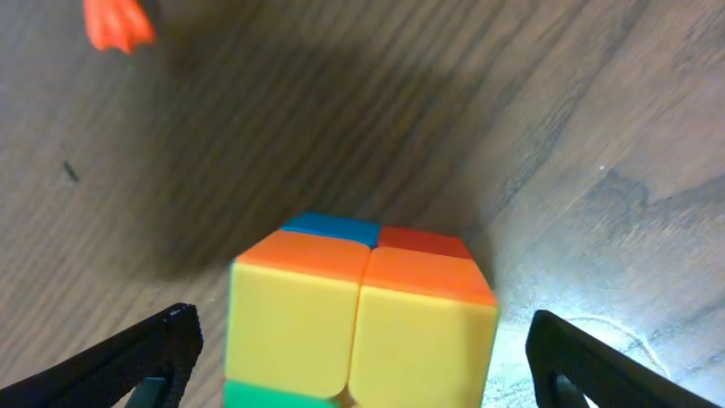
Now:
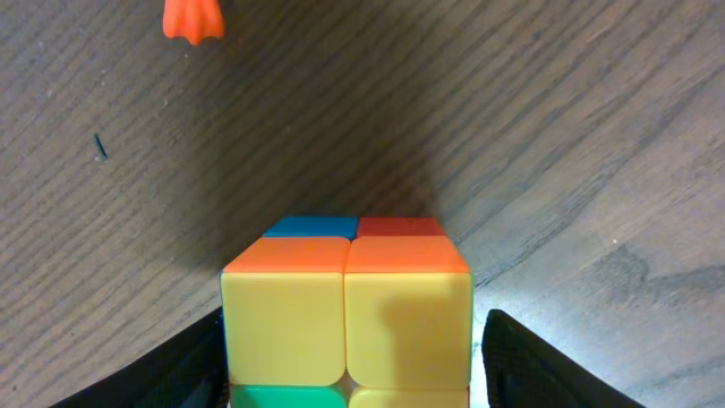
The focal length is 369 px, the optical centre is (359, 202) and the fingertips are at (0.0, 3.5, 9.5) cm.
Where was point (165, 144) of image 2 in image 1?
[127, 156]
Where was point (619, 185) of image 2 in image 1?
[591, 104]
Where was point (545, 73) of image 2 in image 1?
[479, 5]
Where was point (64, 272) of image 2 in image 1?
[59, 297]
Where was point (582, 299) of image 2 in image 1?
[579, 238]
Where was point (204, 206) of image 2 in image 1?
[173, 210]
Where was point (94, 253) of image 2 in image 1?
[83, 275]
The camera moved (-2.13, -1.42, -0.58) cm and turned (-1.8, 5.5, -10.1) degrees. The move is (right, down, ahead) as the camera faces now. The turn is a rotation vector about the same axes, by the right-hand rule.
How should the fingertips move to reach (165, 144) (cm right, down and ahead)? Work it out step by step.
Match in image 1: (127, 156)
Lens distortion: small
With the camera's turn undone = (127, 156) rotated by (1.8, -5.5, 10.1) degrees = (87, 94)
Shift in x = 87 − 165 = -78 px
Pixels from centre = 87 − 359 = -272 px
Depth = (focal length × move right − pixels from centre × move ahead) ÷ shift = (369 × (-2.13) − (-272) × (-0.58)) ÷ (-78) = (-785.97 − 157.76) ÷ (-78) = -943.73 ÷ (-78) = 12.1 cm
Right of the camera = (x − centre x) × depth ÷ focal length = (165 − 359) × 12.1 ÷ 369 = -6.4 cm
Down from the camera = (y − centre y) × depth ÷ focal length = (144 − 202) × 12.1 ÷ 369 = -1.9 cm
Offset = (right, down, depth) − fingertips = (-6.4, -1.9, 12.1) − (0.0, 3.5, 9.5) = (-6.4, -5.4, 2.6) cm
Between the fingers? no
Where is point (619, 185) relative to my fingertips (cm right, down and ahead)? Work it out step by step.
Match in image 1: (591, 104)
Lens distortion: small
With the camera's turn undone = (591, 104) rotated by (1.8, -5.5, 10.1) degrees = (559, 135)
Shift in x = 559 − 619 = -60 px
Pixels from centre = 559 − 359 = 200 px
Depth = (focal length × move right − pixels from centre × move ahead) ÷ shift = (369 × (-2.13) − 200 × (-0.58)) ÷ (-60) = (-785.97 − (-116)) ÷ (-60) = -669.97 ÷ (-60) = 11.2 cm
Right of the camera = (x − centre x) × depth ÷ focal length = (619 − 359) × 11.2 ÷ 369 = 7.9 cm
Down from the camera = (y − centre y) × depth ÷ focal length = (185 − 202) × 11.2 ÷ 369 = -0.5 cm
Offset = (right, down, depth) − fingertips = (7.9, -0.5, 11.2) − (0.0, 3.5, 9.5) = (7.9, -4.0, 1.7) cm
Between the fingers? no
